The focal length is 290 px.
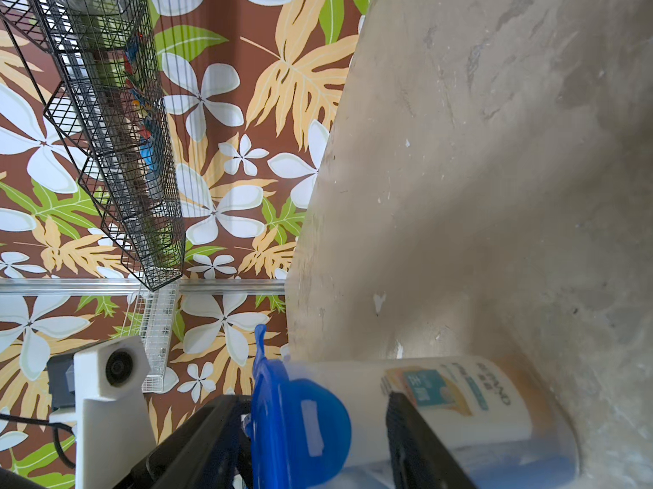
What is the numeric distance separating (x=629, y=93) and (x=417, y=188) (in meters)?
0.150

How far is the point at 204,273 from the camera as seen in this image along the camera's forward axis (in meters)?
0.888

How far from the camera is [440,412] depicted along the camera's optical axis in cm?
13.3

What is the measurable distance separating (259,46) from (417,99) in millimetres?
286

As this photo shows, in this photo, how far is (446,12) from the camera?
0.247 metres

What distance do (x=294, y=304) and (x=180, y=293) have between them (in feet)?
1.322

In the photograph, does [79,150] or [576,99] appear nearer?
[576,99]

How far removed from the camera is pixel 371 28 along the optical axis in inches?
15.03

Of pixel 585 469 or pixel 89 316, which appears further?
pixel 89 316

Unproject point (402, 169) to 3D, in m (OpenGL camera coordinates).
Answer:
(0.077, 0.072, -0.302)

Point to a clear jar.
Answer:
[554,430]

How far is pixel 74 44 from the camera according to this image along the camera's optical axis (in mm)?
365

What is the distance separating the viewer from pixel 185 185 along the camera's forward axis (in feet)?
2.003

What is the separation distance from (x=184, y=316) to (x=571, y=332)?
92.5cm

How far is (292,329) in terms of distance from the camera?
79.8 cm

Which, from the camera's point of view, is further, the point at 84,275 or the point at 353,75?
the point at 84,275

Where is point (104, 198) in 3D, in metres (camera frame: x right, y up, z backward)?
(-0.456, 0.088, -0.563)

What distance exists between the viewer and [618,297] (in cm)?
13.5
